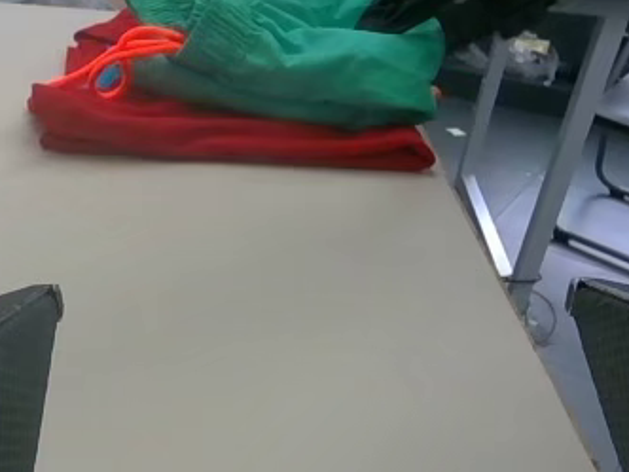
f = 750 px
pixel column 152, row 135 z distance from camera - 0.395 metres
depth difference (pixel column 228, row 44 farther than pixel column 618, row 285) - 0.299 metres
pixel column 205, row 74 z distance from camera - 0.412 metres
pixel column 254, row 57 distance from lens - 0.402 metres
